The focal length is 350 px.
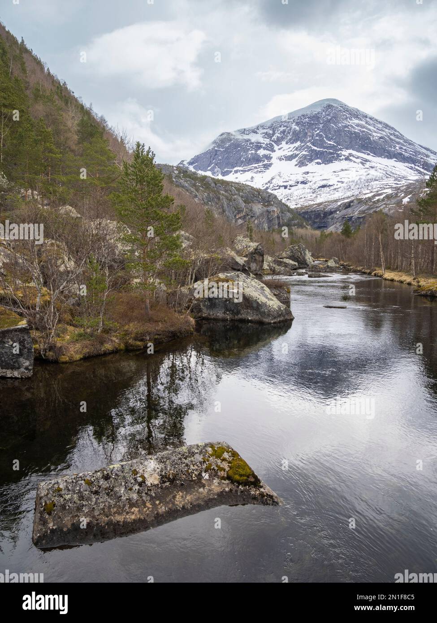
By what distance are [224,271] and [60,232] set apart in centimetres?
2352

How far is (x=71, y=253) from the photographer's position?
25547 millimetres

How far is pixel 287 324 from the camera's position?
1391 inches

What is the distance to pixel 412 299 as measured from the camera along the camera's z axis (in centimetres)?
4772

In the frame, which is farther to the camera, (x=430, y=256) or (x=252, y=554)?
(x=430, y=256)

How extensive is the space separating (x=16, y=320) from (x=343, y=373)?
19506 mm

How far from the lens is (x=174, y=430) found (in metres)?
14.3

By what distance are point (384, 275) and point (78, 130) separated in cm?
7097

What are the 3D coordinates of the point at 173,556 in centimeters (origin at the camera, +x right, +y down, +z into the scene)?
(-103, 561, 797)

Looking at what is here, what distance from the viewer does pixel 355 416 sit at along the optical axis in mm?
15742

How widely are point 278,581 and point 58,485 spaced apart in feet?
18.4

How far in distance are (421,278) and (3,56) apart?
102216 mm

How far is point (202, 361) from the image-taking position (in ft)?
78.7

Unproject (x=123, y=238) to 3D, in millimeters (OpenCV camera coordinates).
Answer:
(-7623, -5816, 27766)

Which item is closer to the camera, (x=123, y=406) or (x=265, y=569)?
(x=265, y=569)

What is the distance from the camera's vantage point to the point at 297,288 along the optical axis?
205ft

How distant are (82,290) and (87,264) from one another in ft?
6.36

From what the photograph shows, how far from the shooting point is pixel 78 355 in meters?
23.0

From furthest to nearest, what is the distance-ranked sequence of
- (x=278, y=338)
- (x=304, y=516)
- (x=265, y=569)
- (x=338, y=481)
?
1. (x=278, y=338)
2. (x=338, y=481)
3. (x=304, y=516)
4. (x=265, y=569)

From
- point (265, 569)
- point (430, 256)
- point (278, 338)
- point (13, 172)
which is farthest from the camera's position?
point (430, 256)

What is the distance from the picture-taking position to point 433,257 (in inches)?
2515

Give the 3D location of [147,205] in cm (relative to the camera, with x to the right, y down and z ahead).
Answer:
(-556, -835, 2728)

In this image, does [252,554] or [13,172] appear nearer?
[252,554]
